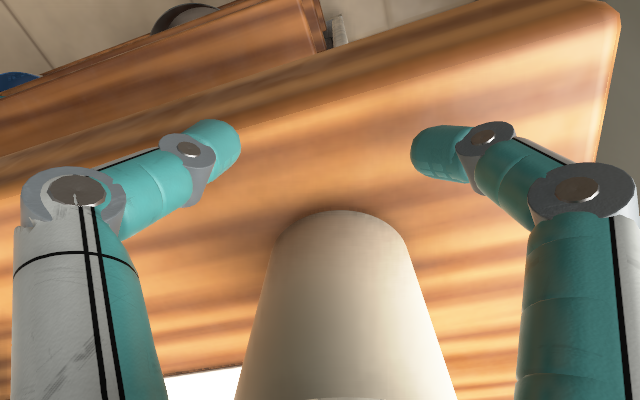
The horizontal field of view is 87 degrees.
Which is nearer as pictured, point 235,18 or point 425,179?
point 425,179

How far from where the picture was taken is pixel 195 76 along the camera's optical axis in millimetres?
443

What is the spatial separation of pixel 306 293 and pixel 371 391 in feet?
0.14

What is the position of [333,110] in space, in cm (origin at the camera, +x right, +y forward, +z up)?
(0.6, 13.8, 3.7)

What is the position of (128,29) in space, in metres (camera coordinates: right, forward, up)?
(-0.547, 0.962, 0.487)

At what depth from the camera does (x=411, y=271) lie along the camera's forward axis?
0.502ft

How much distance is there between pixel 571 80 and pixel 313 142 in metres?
0.10

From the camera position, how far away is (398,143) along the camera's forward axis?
14.6cm

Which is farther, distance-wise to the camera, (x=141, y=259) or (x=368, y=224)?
(x=141, y=259)

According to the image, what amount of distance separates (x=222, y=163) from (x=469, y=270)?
0.15 m

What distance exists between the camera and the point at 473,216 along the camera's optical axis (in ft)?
0.55

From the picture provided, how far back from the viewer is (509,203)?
0.269 ft

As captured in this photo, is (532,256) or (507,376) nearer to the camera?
(532,256)

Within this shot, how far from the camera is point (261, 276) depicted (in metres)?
0.20

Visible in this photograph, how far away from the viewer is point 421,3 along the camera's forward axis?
91.0 cm

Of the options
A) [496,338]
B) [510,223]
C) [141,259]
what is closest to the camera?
[510,223]

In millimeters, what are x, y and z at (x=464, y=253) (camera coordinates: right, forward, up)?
(79, 184, -29)

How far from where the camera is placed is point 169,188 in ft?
0.28

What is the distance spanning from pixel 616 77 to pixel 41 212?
1.15 meters

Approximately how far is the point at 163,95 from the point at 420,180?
16.58 inches

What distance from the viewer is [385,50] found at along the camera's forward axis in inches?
6.04

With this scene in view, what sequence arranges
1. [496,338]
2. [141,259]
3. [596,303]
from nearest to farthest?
[596,303], [141,259], [496,338]

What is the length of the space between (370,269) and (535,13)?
11.9cm
